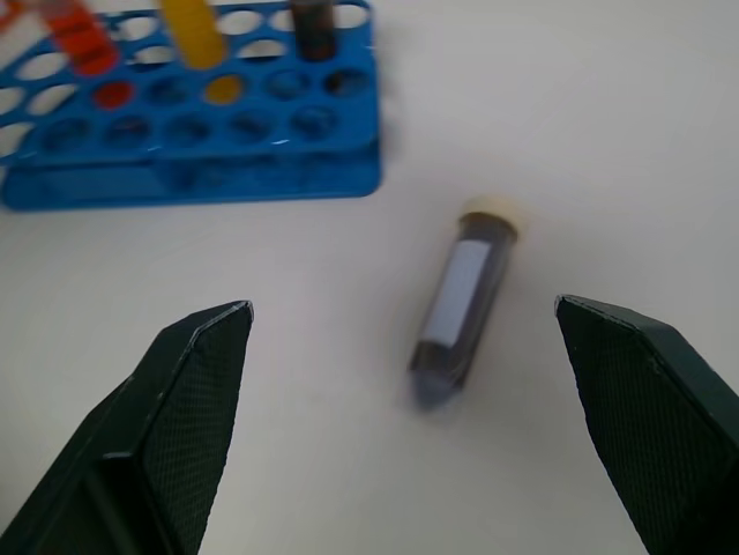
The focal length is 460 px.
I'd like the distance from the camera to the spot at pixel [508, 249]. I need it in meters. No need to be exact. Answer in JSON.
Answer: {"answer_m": 0.23}
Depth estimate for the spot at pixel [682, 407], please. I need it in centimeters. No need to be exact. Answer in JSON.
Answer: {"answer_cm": 6}
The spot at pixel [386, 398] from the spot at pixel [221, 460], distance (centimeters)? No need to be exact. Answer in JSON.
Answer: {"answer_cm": 14}
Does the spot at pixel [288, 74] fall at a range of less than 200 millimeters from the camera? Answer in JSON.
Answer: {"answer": false}
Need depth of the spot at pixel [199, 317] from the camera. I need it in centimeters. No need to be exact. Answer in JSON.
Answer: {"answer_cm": 8}
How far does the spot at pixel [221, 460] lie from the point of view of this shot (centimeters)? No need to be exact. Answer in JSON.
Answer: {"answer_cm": 8}
